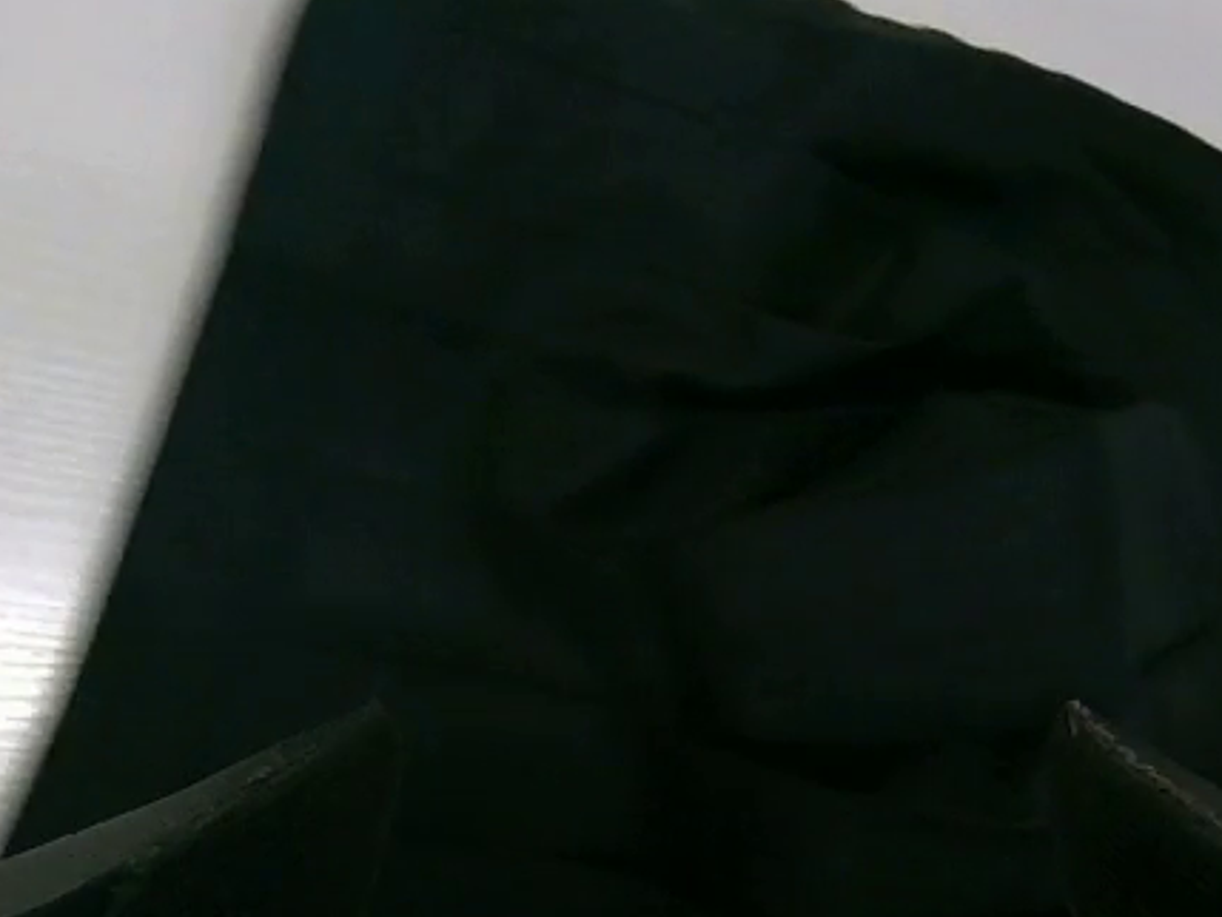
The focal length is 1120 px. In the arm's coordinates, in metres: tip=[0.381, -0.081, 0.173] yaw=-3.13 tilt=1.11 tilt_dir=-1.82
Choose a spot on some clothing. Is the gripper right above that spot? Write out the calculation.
Clothing: pixel (724, 400)
Spot straight below the gripper: (467, 742)
Gap right in the image ≈ 0.065 m
Gap up in the image ≈ 0.096 m
Image right, in the arm's axes = (cos(yaw), sin(yaw)) = (cos(-3.13), sin(-3.13)) = (-1.000, -0.012)
Image up, in the arm's axes = (-sin(yaw), cos(yaw)) = (0.012, -1.000)
Move = gap right × image right + gap up × image up = 0.065 × (-1.000, -0.012) + 0.096 × (0.012, -1.000) = (-0.064, -0.097) m
Goal = tip + move = (0.381, -0.081) + (-0.064, -0.097) = (0.317, -0.178) m
Length of the move = √((-0.064)² + (-0.097)²) = 0.116 m
Lined up (within 0.02 m)? 0.116 ≥ 0.02, so no
